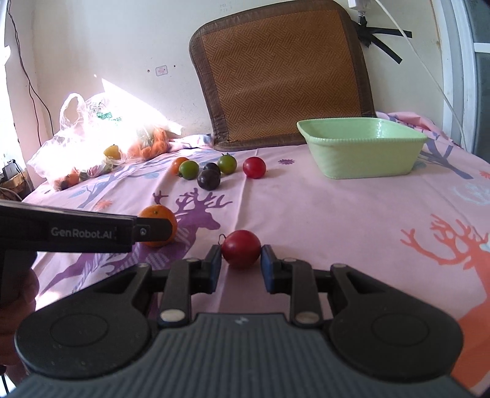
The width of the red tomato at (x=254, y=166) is 0.031 meters.
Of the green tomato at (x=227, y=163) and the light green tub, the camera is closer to the light green tub.
